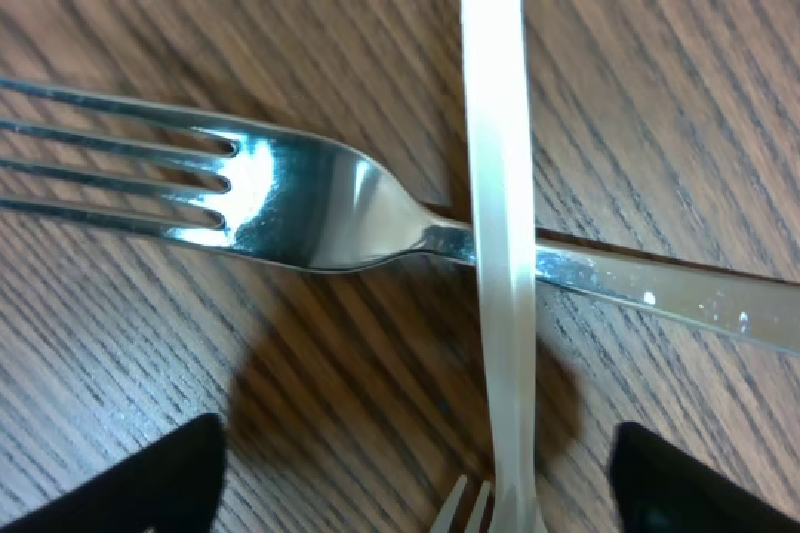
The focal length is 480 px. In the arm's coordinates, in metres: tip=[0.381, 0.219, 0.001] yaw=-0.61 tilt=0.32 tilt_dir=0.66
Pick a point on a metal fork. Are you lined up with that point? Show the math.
Metal fork: at (316, 212)
Going straight down, the gripper lands at: (413, 419)
Gap right in the image ≈ -0.019 m
Gap up in the image ≈ 0.045 m
Image right, in the arm's axes = (cos(yaw), sin(yaw)) = (cos(-0.61), sin(-0.61)) = (0.820, -0.573)
Image up, in the arm's axes = (-sin(yaw), cos(yaw)) = (0.573, 0.820)
Move = gap right × image right + gap up × image up = -0.019 × (0.820, -0.573) + 0.045 × (0.573, 0.820) = (0.010, 0.048) m
Goal = tip + move = (0.381, 0.219) + (0.010, 0.048) = (0.391, 0.267) m
Length of the move = √(0.010² + 0.048²) = 0.049 m
Lined up (within 0.02 m)? 0.049 ≥ 0.02, so no
